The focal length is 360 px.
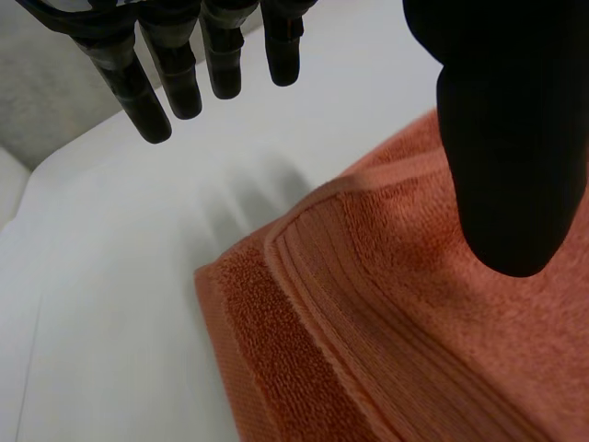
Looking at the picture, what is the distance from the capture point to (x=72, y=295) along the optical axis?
0.25m

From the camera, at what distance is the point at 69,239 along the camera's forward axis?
31.5cm

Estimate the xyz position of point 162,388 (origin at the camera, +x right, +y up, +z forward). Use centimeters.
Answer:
(-6.4, -8.0, 17.4)

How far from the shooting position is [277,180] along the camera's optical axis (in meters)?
0.26

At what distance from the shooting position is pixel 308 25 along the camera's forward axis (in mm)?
460

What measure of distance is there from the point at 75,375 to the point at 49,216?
233 mm

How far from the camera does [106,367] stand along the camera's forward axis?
194 millimetres

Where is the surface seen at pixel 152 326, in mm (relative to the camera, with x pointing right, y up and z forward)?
(-81, -58, 204)

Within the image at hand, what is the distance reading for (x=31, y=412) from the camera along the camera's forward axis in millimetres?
193

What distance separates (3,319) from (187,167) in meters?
0.18

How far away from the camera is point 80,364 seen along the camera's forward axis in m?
0.20

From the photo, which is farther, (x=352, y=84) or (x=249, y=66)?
(x=249, y=66)

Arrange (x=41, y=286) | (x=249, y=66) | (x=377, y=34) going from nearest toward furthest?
(x=41, y=286), (x=377, y=34), (x=249, y=66)

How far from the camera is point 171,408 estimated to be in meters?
0.17

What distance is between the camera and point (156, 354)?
0.621 feet

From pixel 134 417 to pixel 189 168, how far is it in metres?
0.21

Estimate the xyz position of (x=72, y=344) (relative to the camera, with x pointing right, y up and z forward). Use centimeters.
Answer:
(-13.5, -7.3, 21.7)

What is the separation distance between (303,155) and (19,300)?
0.25 m

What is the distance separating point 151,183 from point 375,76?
0.712 ft

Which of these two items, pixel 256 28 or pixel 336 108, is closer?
pixel 336 108

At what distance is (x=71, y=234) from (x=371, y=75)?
0.30m

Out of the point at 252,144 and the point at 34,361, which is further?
the point at 252,144

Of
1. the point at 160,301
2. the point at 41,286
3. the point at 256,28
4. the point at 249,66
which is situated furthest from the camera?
the point at 256,28
